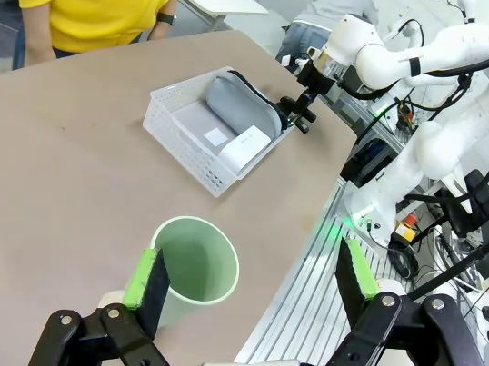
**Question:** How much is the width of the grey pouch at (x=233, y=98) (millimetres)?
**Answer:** Looks like 99 mm.

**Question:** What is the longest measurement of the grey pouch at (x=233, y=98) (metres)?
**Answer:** Approximately 0.182 m.

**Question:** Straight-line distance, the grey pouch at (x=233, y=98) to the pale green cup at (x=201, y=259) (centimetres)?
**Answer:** About 43.1 cm.

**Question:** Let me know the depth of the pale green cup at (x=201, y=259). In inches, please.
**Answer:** Somewhere near 13.5 in.

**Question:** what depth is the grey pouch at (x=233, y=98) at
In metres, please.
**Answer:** About 0.703 m.

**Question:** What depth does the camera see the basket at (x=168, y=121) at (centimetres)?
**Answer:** 54.9 cm.

